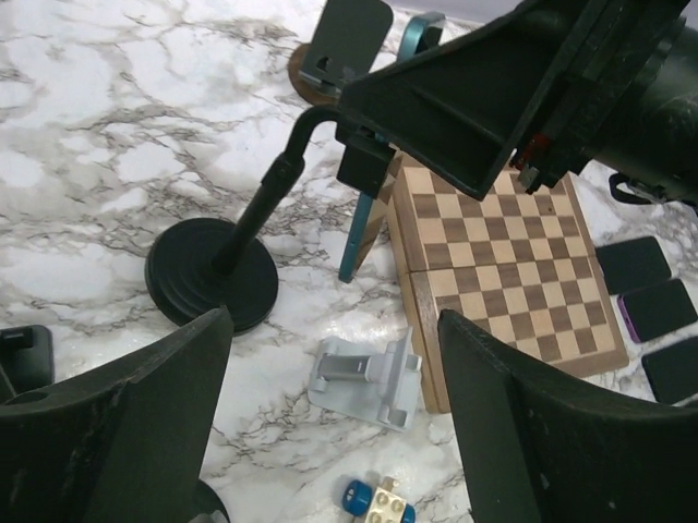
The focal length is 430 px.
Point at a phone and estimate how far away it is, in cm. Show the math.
Position in the image: (656, 311)
Edge pixels: (649, 287), (666, 332)
Apparent span = √((666 - 649)² + (332 - 287)²) = 48 px
True span ≈ 6.6 cm
Distance = focal length · true span / apparent span = 430 · 6.6 / 48 = 59.1 cm
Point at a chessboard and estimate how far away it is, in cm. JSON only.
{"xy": [507, 260], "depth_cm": 49.7}
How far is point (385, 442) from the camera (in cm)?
40.6
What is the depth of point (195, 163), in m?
0.415
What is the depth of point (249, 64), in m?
0.472
